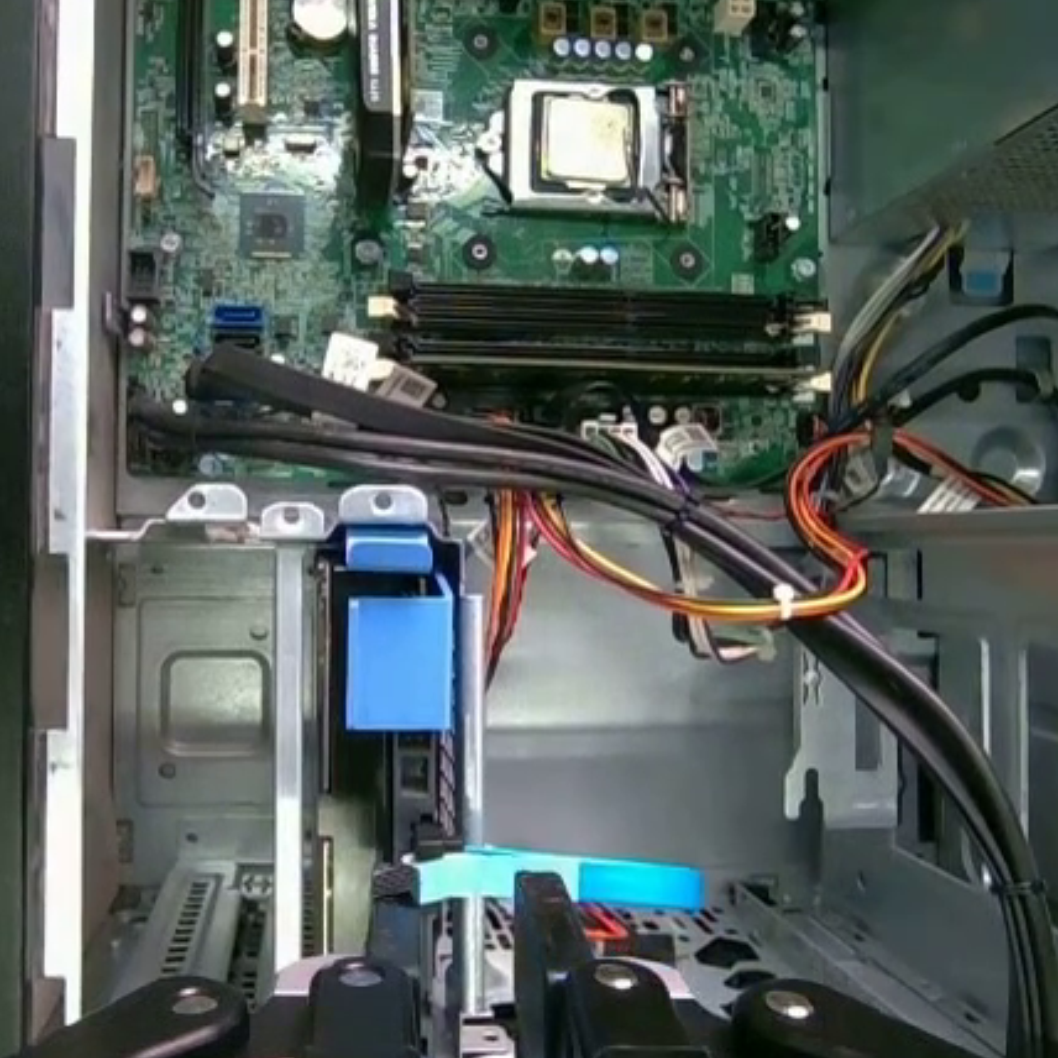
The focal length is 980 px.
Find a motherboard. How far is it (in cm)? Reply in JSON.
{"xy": [507, 152], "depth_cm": 33.8}
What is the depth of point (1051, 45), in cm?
25.2
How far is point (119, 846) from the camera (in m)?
0.33
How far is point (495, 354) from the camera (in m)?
0.33
